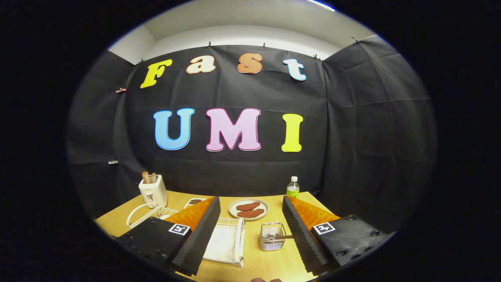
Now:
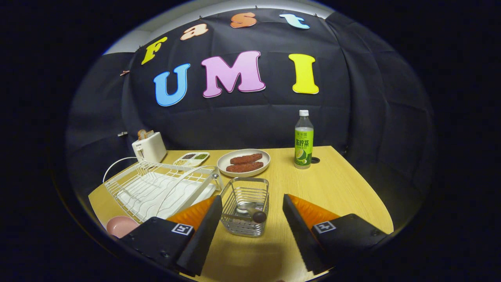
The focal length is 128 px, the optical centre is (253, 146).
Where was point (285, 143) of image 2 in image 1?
[273, 192]
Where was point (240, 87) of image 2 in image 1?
[240, 145]
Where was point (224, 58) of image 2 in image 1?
[228, 112]
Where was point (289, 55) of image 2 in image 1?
[283, 115]
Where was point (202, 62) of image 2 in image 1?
[207, 112]
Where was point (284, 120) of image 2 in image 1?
[272, 174]
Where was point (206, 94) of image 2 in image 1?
[209, 147]
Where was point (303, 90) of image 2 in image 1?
[289, 149]
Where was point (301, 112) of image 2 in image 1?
[292, 178]
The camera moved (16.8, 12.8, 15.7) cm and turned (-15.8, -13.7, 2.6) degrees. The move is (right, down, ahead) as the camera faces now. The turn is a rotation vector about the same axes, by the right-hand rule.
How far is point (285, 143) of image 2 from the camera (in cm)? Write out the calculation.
Match in image 1: (273, 192)
Lens distortion: too large to triangulate
Estimated depth: about 69.8 cm
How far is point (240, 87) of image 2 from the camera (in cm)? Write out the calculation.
Match in image 1: (240, 145)
Lens distortion: too large to triangulate
Estimated depth: about 60.3 cm
